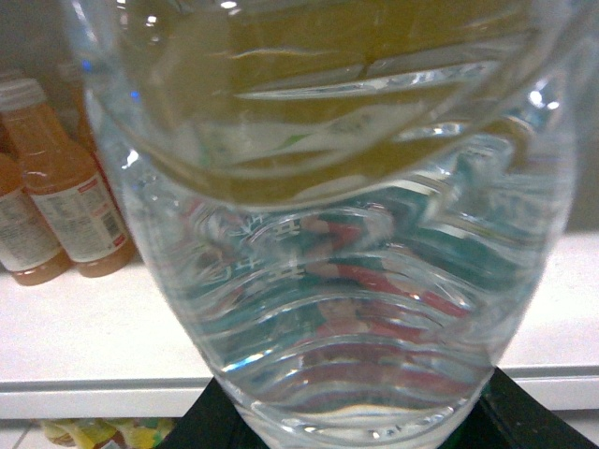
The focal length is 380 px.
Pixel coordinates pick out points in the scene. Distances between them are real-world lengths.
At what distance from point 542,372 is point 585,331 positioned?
0.167ft

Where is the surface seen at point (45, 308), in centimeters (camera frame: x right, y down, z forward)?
(-26.0, 7.7, 36.9)

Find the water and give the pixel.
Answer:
(328, 282)

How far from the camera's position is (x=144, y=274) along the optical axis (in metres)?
0.39

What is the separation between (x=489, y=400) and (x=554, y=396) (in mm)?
245

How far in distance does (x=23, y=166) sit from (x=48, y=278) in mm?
132

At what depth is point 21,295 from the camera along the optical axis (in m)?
0.39

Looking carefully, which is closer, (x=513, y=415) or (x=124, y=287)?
(x=513, y=415)

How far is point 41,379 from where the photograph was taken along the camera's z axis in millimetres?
294

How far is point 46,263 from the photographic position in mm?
395

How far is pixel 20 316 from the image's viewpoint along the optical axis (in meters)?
0.36

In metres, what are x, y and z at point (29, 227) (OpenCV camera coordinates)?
(-0.278, -0.003, 0.372)

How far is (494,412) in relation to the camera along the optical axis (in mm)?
65

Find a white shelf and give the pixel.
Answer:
(85, 347)

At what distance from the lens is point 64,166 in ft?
1.10

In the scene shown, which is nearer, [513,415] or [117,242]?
[513,415]

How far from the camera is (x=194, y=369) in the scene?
0.28 m

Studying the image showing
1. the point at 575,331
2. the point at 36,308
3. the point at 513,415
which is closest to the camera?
the point at 513,415

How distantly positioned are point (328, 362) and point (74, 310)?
0.36 meters
